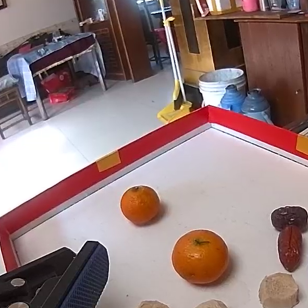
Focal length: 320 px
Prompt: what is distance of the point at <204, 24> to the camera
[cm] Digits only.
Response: 199.4

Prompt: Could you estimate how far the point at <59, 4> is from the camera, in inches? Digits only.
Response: 176.3

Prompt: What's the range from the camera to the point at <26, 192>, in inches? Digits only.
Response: 81.9

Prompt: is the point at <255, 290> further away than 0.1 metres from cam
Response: Yes.

